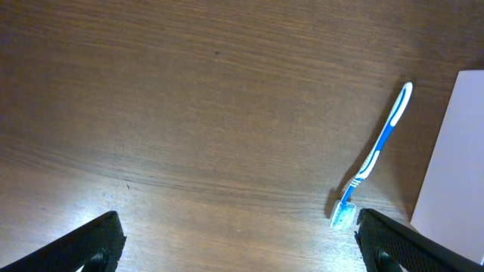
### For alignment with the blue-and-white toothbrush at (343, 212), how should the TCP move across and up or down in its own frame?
Right: 4.9 in and down: 5.7 in

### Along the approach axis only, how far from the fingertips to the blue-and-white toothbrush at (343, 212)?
~6.3 in

